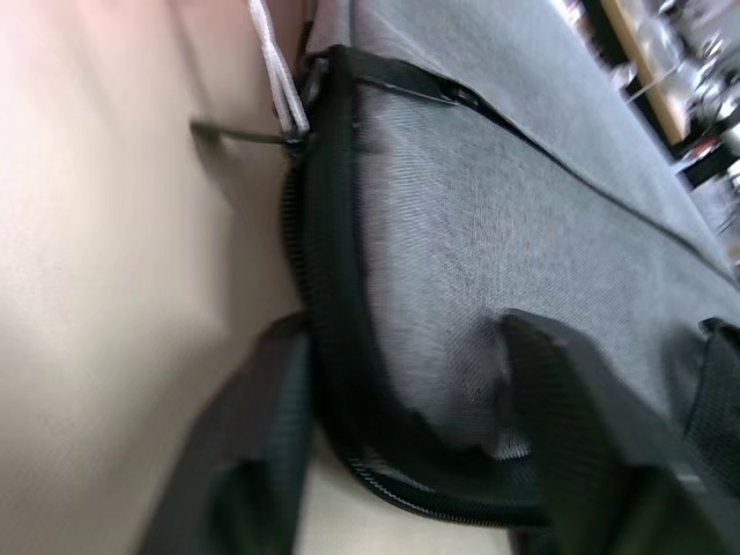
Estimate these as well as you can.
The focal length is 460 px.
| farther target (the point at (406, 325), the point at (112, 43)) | point at (112, 43) |
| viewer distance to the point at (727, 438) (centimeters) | 12.1 |
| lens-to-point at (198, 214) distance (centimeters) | 10.4 |
